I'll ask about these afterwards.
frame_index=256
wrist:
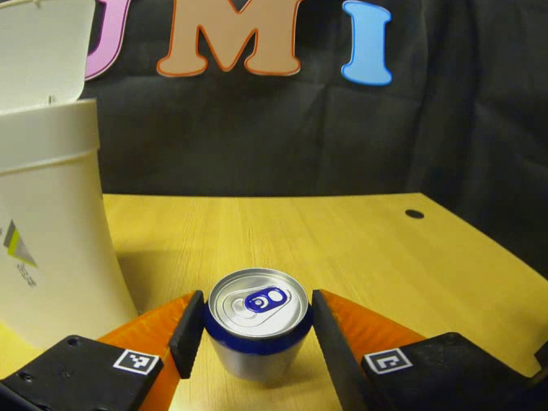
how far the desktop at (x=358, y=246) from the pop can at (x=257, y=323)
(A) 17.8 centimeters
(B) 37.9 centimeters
(B) 37.9 centimeters
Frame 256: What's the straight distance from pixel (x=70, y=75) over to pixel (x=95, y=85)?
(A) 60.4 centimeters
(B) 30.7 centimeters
(B) 30.7 centimeters
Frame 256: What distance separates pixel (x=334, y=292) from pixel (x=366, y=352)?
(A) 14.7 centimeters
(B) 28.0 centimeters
(B) 28.0 centimeters
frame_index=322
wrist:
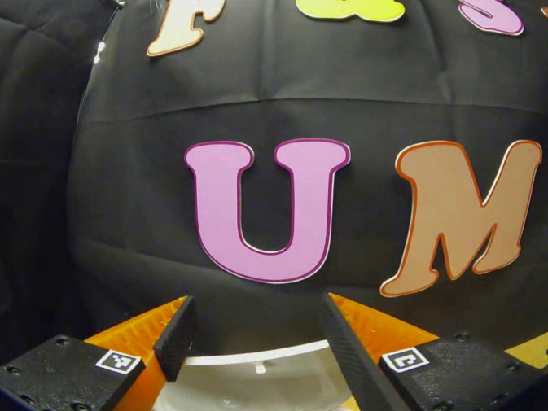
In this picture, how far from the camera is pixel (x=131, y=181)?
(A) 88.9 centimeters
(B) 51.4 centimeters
(B) 51.4 centimeters
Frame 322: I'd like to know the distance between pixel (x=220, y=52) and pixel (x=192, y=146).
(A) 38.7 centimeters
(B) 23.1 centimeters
(B) 23.1 centimeters
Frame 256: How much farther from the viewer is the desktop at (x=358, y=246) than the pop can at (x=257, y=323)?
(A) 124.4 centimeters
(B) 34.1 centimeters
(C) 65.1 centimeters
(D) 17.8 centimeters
(B) 34.1 centimeters
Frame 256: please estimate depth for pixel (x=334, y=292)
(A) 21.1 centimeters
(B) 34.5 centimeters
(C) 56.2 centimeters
(B) 34.5 centimeters
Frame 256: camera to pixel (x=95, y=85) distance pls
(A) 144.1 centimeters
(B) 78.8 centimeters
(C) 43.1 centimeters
(C) 43.1 centimeters
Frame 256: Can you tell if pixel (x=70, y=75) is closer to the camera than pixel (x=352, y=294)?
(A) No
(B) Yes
(B) Yes
